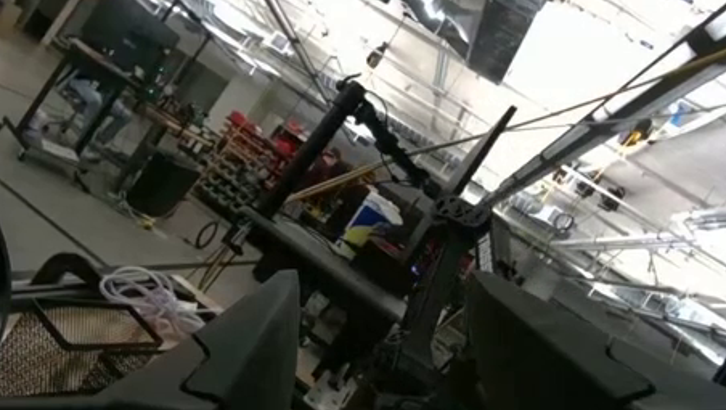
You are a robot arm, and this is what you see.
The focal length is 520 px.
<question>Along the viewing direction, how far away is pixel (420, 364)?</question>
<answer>I'd estimate 63.0 cm.</answer>
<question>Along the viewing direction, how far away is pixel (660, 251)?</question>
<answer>I'd estimate 449.8 cm.</answer>
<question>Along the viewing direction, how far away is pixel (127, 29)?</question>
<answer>I'd estimate 391.3 cm.</answer>
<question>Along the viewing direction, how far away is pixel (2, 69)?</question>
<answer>I'd estimate 434.7 cm.</answer>
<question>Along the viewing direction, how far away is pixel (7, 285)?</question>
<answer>I'd estimate 22.9 cm.</answer>
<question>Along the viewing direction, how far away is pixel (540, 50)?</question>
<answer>I'd estimate 379.8 cm.</answer>
